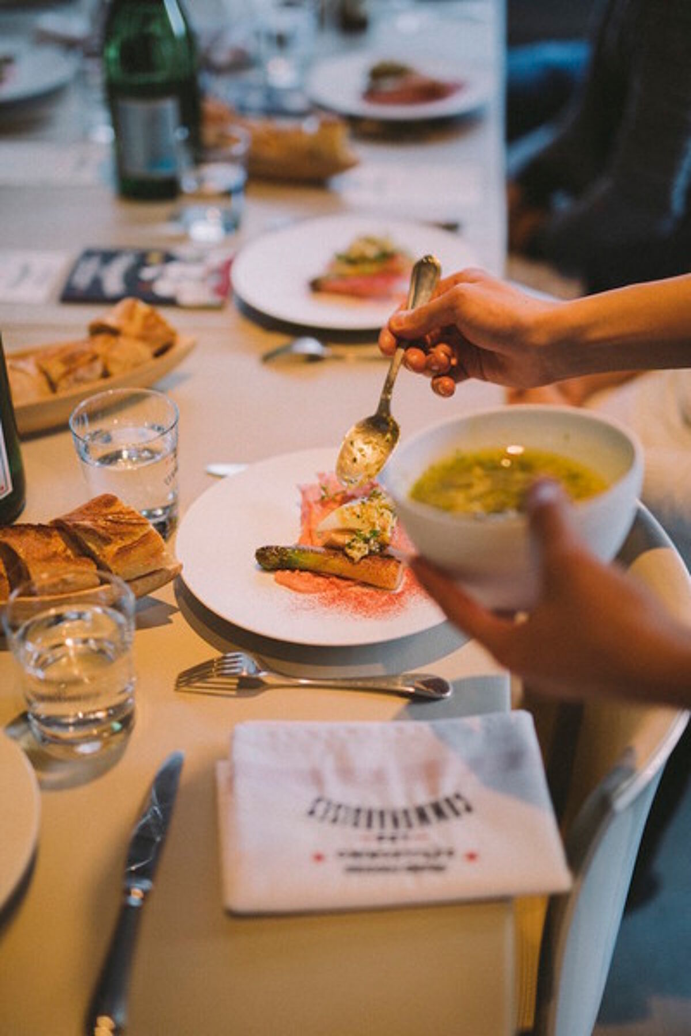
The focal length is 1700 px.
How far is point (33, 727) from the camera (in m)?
1.165
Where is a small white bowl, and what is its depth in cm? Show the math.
Location: (507, 536)
Edge pixels: (405, 529), (641, 457)
Apparent size = √((641 - 405)² + (529 - 457)²) = 247 px
Physical size ≈ 15.8 cm
Distance = focal length · physical size / apparent size = 1700 · 15.8 / 247 = 108.7 cm
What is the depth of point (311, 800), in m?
1.089
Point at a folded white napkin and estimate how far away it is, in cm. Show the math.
Location: (386, 814)
Edge pixels: (221, 821), (550, 808)
Apparent size = √((550 - 221)² + (821 - 808)²) = 329 px
Physical size ≈ 20.9 cm
Distance = focal length · physical size / apparent size = 1700 · 20.9 / 329 = 108.0 cm
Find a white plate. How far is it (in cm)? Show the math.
Location: (257, 590)
Edge pixels: (197, 499), (383, 640)
Apparent size = √((383 - 197)² + (640 - 499)²) = 233 px
Physical size ≈ 17.9 cm
Distance = focal length · physical size / apparent size = 1700 · 17.9 / 233 = 130.6 cm
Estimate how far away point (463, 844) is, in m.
1.057
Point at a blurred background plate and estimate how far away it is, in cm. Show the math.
Location: (310, 257)
Edge pixels: (233, 286), (467, 244)
Apparent size = √((467 - 233)² + (286 - 244)²) = 238 px
Physical size ≈ 25.6 cm
Distance = focal length · physical size / apparent size = 1700 · 25.6 / 238 = 182.9 cm
